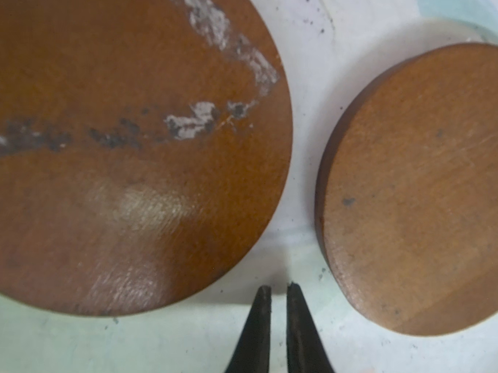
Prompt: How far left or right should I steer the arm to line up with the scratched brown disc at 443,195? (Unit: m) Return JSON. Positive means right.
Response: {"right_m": 0.064}

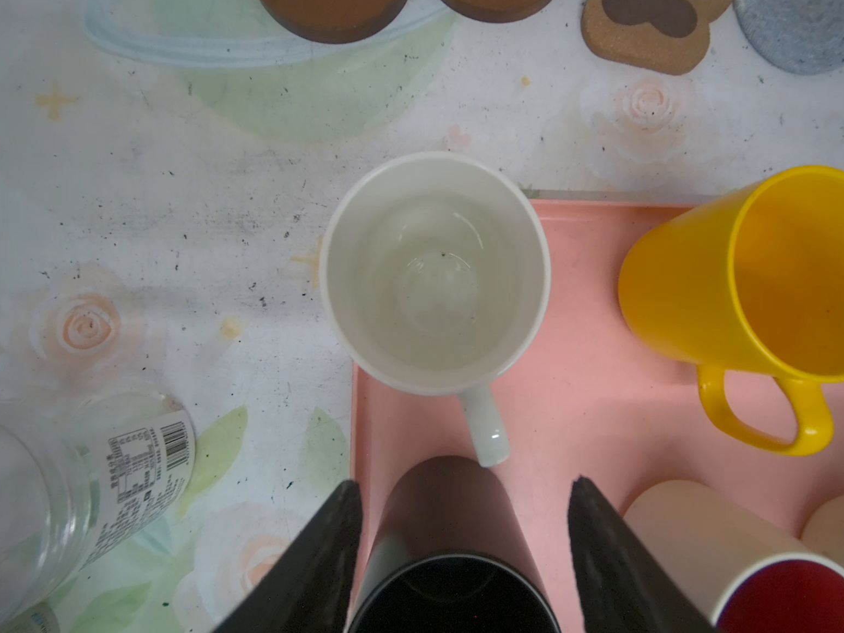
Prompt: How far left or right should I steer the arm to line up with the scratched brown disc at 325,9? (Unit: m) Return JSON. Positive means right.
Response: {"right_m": -0.086}

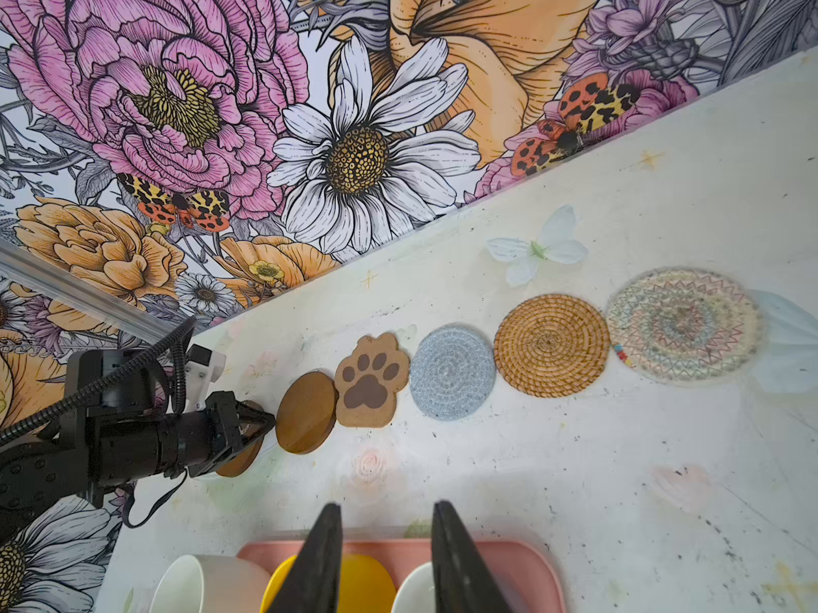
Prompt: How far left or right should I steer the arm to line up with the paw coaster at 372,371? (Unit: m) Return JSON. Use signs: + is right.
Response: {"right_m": -0.012}

